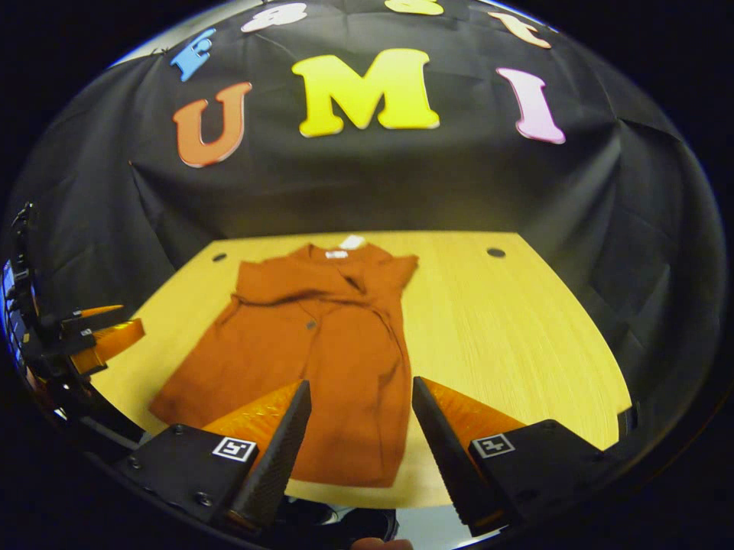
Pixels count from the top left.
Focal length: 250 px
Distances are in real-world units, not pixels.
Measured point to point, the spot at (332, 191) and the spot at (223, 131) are 16 inches apart.
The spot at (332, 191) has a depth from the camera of 25 inches.
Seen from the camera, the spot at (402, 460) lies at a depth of 8 inches.
